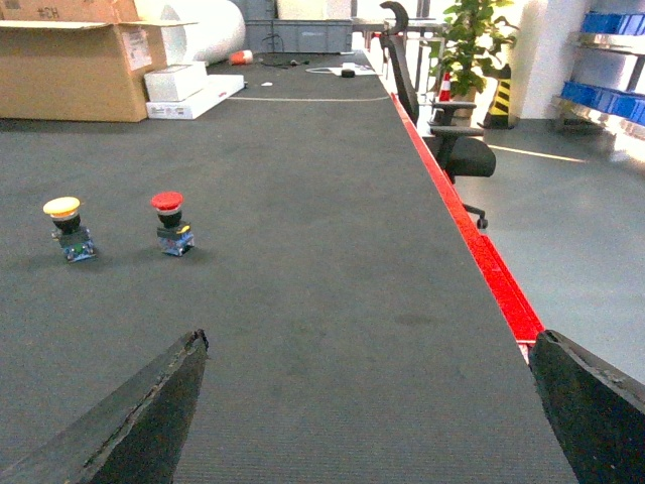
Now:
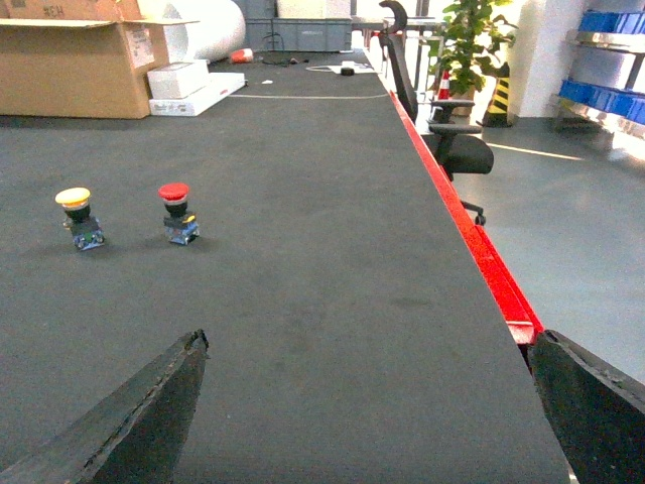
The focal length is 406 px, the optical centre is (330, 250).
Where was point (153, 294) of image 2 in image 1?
[145, 310]
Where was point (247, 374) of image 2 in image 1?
[242, 400]
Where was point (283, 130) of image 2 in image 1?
[283, 134]
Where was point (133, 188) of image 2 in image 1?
[127, 194]
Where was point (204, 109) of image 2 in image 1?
[202, 112]
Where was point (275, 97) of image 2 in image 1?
[275, 99]
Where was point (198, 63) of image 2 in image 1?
[196, 65]
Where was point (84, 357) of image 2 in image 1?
[68, 380]
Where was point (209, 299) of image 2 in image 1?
[203, 316]
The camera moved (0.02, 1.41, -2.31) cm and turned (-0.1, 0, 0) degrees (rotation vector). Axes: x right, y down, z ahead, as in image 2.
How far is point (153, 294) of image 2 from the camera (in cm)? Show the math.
In image 1: (145, 310)
Lens distortion: small
Corrected for the turn = (145, 310) rotated by (0.1, 0, 0) degrees = (145, 309)
Parallax in y = 309 - 294 = 15 px
Pixels from centre = 309 - 250 = 59 px
Depth = (focal length * move down - pixels from centre * move ahead) / parallax = (406 * 1.41 - 59 * (-2.31)) / 15 = (572.46 - (-136.29)) / 15 = 708.75 / 15 = 47.2 cm
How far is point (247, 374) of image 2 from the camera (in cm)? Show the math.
In image 1: (242, 400)
Lens distortion: small
Corrected for the turn = (242, 400) rotated by (0.1, 0, 0) degrees = (242, 399)
Parallax in y = 399 - 374 = 25 px
Pixels from centre = 399 - 250 = 149 px
Depth = (focal length * move down - pixels from centre * move ahead) / parallax = (406 * 1.41 - 149 * (-2.31)) / 25 = (572.46 - (-344.19)) / 25 = 916.65 / 25 = 36.7 cm
